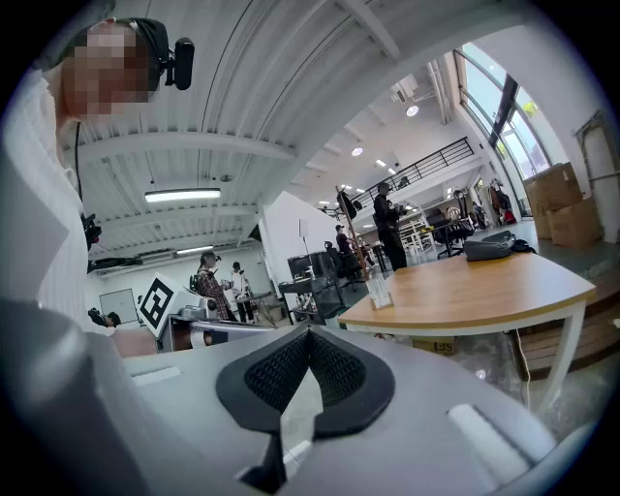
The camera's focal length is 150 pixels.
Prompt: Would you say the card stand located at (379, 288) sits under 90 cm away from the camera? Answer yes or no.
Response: Yes

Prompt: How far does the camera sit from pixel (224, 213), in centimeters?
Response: Its depth is about 309.0 cm.

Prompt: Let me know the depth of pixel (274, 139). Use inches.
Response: 72.2 in from the camera.

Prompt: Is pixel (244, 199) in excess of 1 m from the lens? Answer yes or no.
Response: Yes

